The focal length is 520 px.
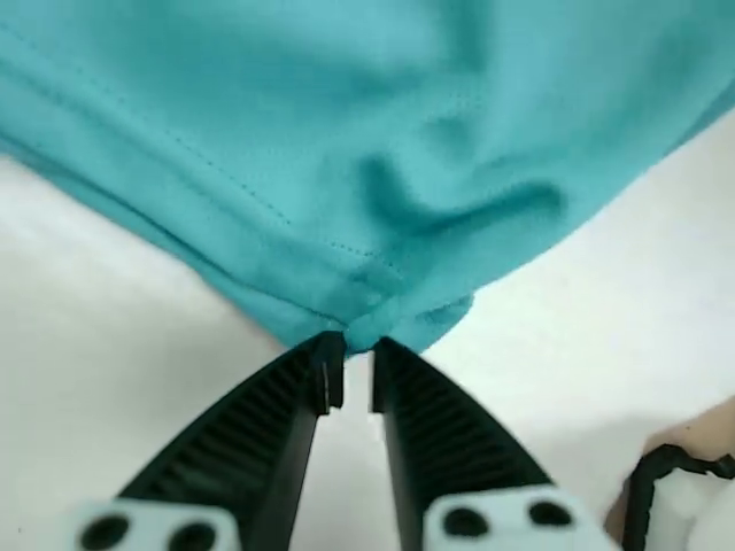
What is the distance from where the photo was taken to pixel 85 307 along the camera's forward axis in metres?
0.13

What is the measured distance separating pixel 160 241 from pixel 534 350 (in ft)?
0.36

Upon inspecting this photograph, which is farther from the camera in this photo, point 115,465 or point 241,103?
point 115,465

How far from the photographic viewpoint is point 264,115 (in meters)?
0.11

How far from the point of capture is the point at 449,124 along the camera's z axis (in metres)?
0.12

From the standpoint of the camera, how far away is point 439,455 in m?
0.09

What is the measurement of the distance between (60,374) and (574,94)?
14.9 cm

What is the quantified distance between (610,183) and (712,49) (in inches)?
1.41

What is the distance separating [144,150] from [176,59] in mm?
20

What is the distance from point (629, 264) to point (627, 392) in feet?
0.15

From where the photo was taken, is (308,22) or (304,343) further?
(304,343)

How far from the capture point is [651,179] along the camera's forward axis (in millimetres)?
136

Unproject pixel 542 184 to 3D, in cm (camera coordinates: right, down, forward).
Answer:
(4.2, -2.2, 12.4)

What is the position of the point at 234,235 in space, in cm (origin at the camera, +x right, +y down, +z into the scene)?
(-3.1, -0.9, 12.1)

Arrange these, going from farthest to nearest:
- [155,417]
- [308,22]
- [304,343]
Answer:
1. [155,417]
2. [304,343]
3. [308,22]

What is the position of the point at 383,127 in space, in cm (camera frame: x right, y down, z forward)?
(0.3, -3.3, 11.6)

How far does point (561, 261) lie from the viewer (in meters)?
0.14

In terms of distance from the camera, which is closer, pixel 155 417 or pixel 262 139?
pixel 262 139

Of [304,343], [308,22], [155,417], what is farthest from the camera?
[155,417]

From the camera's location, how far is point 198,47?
104mm

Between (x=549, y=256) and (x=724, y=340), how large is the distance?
7.0 centimetres

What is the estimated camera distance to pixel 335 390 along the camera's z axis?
0.12 m

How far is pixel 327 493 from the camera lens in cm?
17.2
